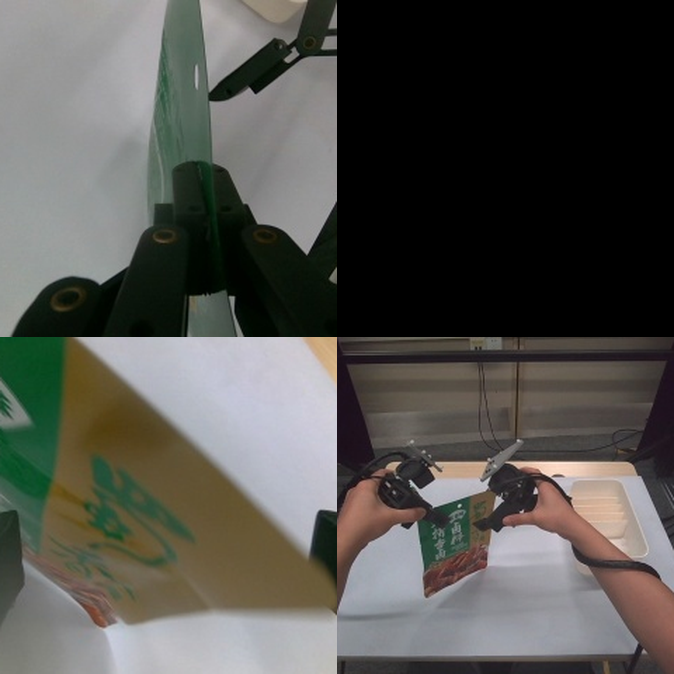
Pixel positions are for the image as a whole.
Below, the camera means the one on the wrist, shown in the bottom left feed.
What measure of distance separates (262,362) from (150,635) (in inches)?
12.15

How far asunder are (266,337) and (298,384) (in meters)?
0.074

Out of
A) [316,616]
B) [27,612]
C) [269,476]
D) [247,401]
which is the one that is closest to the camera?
[27,612]

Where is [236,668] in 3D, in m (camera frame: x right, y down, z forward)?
(0.047, 0.116, 0.246)

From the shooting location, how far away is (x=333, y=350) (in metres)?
0.404

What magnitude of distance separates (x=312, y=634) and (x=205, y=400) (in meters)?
0.232

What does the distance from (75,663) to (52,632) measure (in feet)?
0.091

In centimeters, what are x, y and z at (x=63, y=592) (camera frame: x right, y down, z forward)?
(-8.1, 6.6, 25.2)

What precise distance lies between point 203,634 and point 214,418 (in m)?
0.202

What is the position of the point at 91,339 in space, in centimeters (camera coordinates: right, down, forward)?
(-8.7, -18.6, 37.2)

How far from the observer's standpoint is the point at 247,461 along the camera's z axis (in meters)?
0.324

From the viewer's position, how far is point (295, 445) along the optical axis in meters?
0.338

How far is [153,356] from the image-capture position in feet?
1.213

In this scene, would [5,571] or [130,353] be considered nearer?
[5,571]

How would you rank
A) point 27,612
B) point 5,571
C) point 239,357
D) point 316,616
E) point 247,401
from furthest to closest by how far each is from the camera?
point 239,357 > point 247,401 > point 316,616 > point 27,612 > point 5,571

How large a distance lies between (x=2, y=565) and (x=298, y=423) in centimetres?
33.4

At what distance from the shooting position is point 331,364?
1.293 ft

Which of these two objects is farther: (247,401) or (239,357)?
(239,357)

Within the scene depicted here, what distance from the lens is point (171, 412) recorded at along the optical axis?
33.8 centimetres

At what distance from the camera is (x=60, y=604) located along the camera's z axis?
24.8cm

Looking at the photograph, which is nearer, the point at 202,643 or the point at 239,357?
the point at 202,643

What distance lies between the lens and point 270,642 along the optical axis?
0.844ft

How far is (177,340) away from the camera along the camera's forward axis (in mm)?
384
